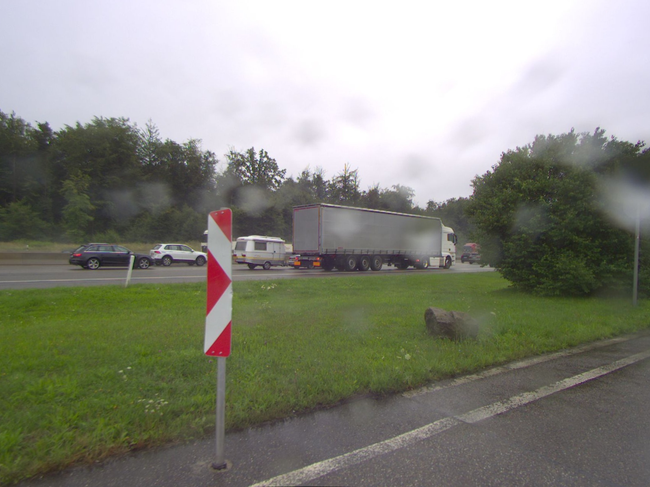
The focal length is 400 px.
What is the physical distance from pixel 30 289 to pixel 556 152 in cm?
1611

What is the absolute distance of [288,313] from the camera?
807 centimetres

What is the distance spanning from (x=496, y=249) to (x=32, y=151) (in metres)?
86.0

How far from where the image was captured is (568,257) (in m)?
11.9

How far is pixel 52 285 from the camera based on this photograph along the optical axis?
10635mm

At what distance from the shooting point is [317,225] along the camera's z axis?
23.9m

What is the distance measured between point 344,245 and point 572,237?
578 inches

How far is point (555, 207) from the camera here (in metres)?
12.8

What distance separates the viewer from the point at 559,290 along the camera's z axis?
12.8m

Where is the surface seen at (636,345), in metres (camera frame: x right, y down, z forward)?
(6.34, 2.01, 8.41)

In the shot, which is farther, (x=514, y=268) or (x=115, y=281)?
(x=514, y=268)

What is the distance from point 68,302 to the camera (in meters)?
9.30

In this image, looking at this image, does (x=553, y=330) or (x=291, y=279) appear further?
(x=291, y=279)

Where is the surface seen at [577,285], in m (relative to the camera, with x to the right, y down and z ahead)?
(8.01, 1.30, 13.05)

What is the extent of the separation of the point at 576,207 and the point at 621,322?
234 inches

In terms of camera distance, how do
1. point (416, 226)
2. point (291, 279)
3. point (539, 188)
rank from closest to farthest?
1. point (539, 188)
2. point (291, 279)
3. point (416, 226)

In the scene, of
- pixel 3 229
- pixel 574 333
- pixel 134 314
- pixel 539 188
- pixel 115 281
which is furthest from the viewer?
pixel 3 229

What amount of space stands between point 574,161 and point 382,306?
306 inches

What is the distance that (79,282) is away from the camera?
447 inches

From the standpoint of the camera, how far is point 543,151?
12729mm

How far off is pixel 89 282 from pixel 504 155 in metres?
14.8

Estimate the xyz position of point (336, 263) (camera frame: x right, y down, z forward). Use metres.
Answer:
(0.64, 1.12, 23.67)

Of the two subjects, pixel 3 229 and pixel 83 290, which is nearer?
pixel 83 290
